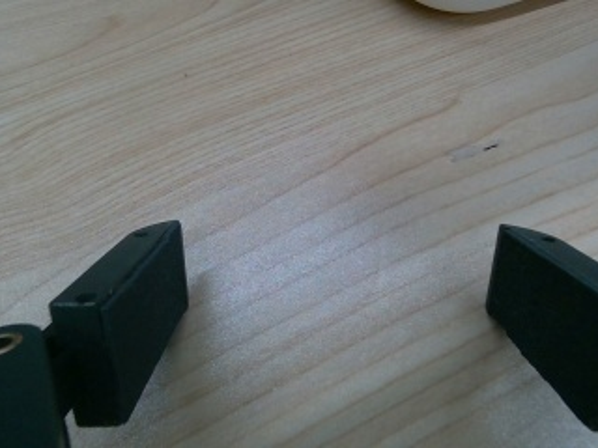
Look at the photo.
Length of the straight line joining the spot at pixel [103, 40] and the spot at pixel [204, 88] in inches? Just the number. 1.8
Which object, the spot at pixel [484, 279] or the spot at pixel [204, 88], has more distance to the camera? spot at pixel [204, 88]
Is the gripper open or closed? Open
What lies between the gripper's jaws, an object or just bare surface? Just bare surface
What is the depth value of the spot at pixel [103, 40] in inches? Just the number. 5.8
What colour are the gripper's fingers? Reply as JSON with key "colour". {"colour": "black"}
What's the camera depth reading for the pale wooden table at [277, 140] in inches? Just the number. 5.0
